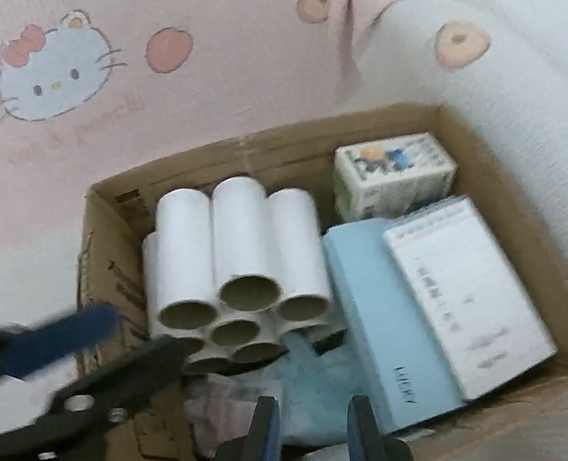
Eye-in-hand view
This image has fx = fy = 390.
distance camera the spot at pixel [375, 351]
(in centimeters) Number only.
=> 22.8
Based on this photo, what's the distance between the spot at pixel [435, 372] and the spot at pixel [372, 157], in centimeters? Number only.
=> 15.9
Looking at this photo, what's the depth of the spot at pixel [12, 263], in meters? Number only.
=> 0.459
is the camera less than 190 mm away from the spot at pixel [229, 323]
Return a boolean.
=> false
